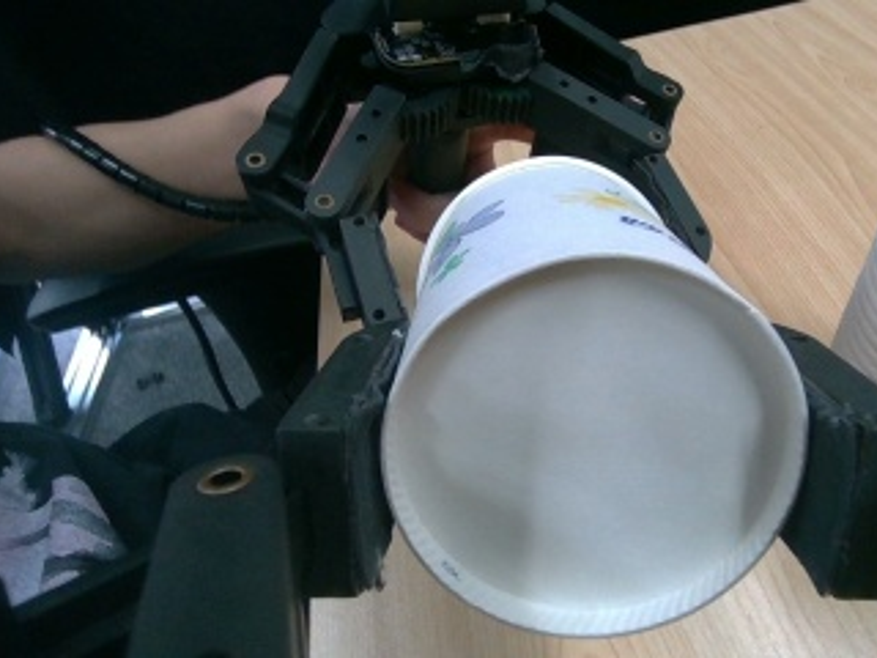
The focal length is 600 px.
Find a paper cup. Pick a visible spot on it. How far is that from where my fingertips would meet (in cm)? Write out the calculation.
Where the fingertips would meet: at (566, 363), depth: about 11.2 cm
Paper cup: at (596, 418), depth: about 7.4 cm
Forward = object depth - fingertip depth = 7.4 - 11.2 = -3.8 cm
Right of the fingertips: about 0.1 cm
Down from the fingertips: about 0.5 cm
Total distance = sqrt(forward^2 + right^2 + down^2) = sqrt((-3.8)^2 + 0.1^2 + 0.5^2) = 3.8 cm
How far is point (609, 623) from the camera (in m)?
0.079
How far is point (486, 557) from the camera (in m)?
0.079
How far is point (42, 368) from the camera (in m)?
1.146
